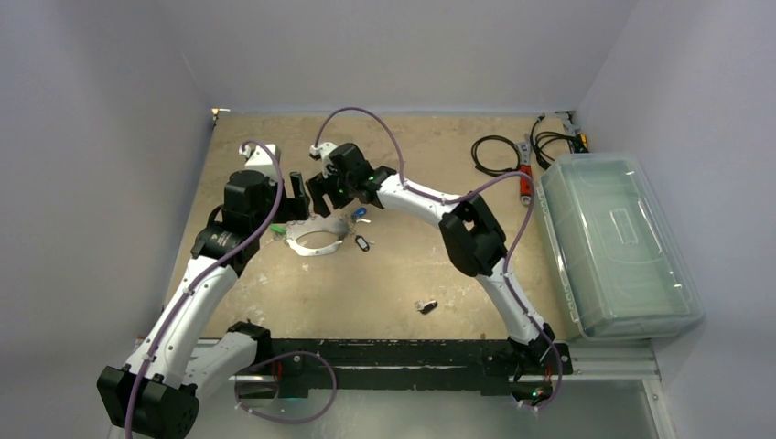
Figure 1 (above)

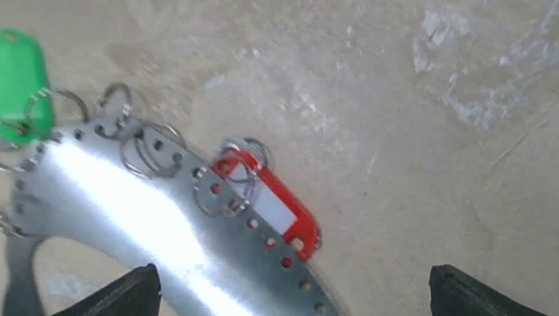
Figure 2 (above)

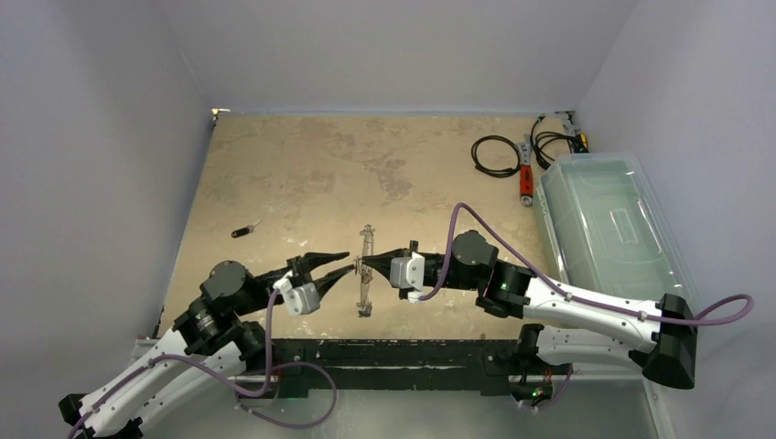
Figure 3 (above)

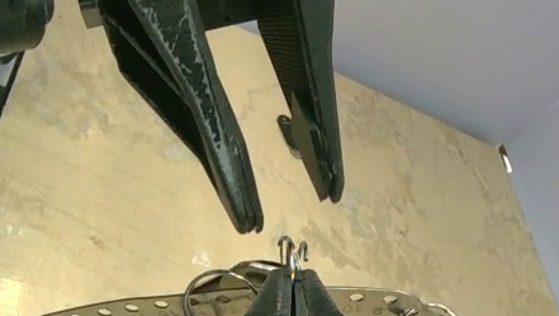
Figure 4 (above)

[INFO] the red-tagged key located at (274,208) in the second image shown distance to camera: 20.4 centimetres
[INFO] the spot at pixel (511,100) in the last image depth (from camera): 86.3 centimetres
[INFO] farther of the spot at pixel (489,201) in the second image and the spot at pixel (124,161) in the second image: the spot at pixel (124,161) in the second image
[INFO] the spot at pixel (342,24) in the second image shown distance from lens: 20.3 centimetres
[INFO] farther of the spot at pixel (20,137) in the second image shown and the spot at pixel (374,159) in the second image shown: the spot at pixel (20,137) in the second image shown
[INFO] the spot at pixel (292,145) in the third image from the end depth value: 20.5 centimetres
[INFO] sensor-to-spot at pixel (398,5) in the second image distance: 19.8 centimetres
